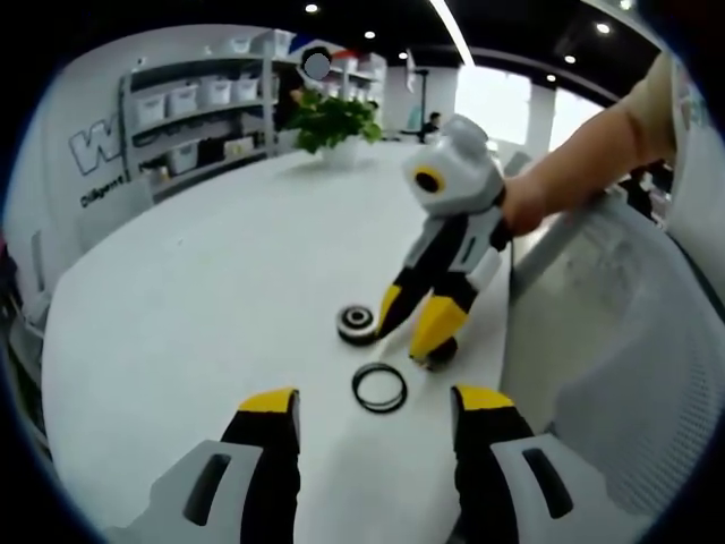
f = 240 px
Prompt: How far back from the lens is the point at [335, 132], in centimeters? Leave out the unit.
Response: 71.2

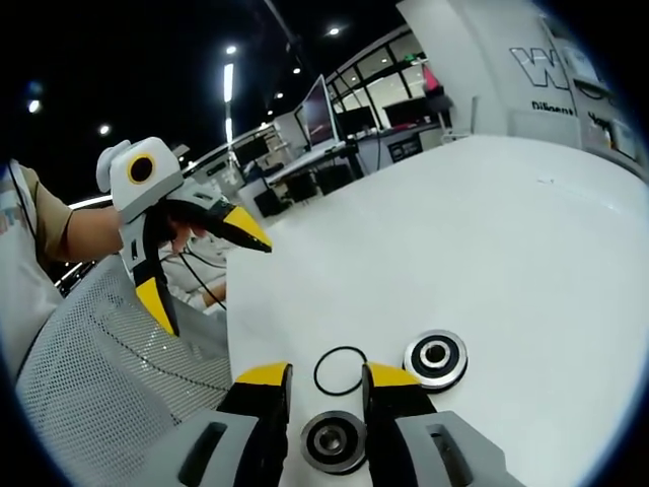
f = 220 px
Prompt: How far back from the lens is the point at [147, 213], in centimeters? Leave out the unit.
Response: 14.7

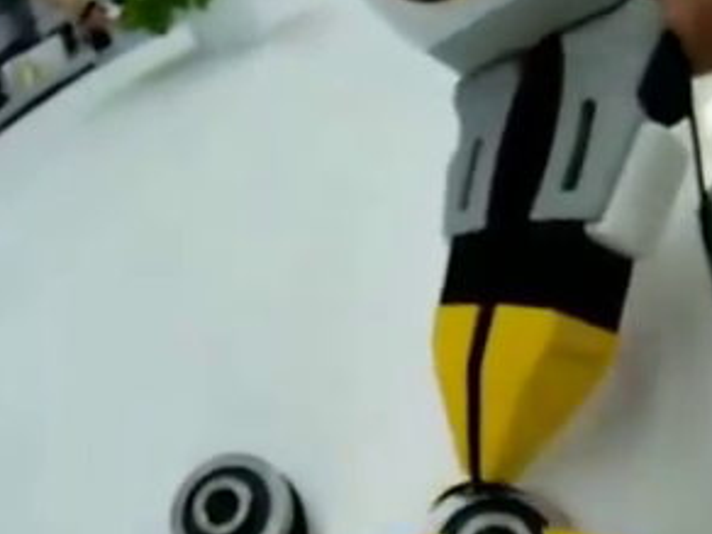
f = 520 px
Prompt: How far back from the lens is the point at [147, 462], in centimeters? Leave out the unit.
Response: 18.5

